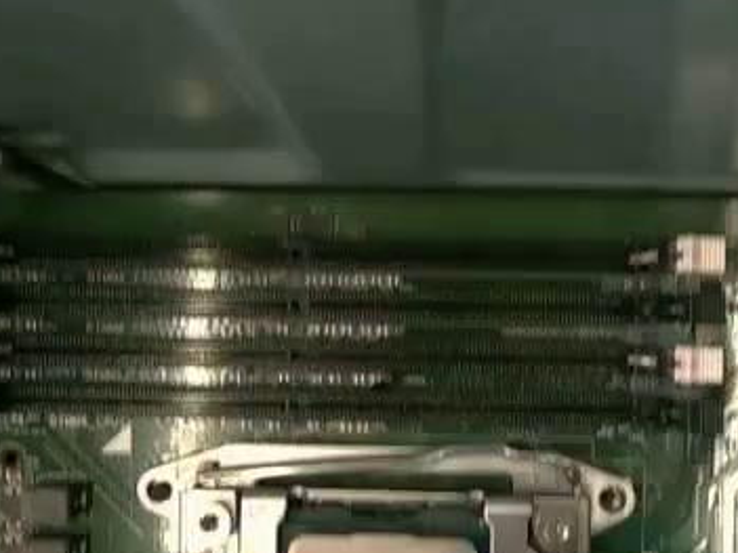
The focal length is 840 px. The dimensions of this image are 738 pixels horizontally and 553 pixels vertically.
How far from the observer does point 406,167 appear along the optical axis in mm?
157

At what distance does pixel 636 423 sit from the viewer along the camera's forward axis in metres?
0.168

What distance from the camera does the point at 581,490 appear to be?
16.6 centimetres

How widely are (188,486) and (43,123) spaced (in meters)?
0.077

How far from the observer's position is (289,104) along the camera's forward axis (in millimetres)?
120

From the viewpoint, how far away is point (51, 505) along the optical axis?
0.170 meters

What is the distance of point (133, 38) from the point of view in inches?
3.82

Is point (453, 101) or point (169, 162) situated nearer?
point (453, 101)

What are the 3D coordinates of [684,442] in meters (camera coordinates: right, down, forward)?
(0.066, 0.034, 0.168)

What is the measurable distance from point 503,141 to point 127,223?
0.274ft

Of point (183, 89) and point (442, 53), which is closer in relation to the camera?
point (442, 53)

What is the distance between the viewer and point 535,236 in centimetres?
17.1

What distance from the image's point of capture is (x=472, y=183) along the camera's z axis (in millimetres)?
170

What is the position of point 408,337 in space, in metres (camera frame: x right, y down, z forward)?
(0.008, 0.013, 0.172)

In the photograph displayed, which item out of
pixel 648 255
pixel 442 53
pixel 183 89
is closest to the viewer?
pixel 442 53

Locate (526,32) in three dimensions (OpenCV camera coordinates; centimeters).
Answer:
(1.7, -2.5, 8.8)

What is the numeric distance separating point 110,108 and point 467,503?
100mm

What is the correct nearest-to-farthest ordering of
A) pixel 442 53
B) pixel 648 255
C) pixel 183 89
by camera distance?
1. pixel 442 53
2. pixel 183 89
3. pixel 648 255

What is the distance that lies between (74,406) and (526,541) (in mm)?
97

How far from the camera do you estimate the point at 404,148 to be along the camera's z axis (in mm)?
142

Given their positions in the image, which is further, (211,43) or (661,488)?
(661,488)

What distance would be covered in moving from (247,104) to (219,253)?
0.191 feet
